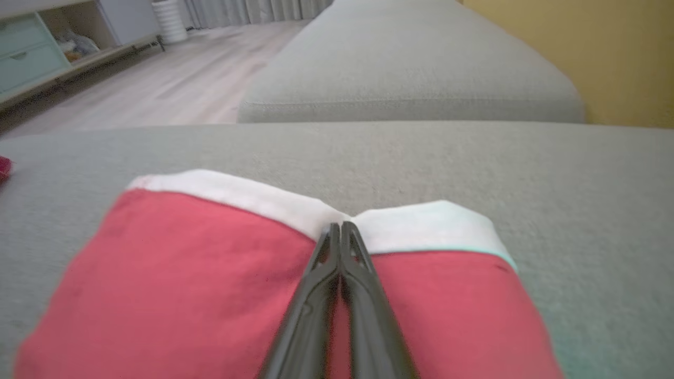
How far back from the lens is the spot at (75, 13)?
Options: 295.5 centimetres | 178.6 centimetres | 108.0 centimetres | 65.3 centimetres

178.6 centimetres

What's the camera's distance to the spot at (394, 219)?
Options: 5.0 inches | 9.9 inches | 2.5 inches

5.0 inches

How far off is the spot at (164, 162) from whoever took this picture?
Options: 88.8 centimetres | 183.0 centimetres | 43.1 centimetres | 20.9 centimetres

20.9 centimetres

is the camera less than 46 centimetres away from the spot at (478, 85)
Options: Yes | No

Yes

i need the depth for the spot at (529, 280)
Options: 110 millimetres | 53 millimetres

110 millimetres

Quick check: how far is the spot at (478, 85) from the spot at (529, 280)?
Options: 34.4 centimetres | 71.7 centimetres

34.4 centimetres

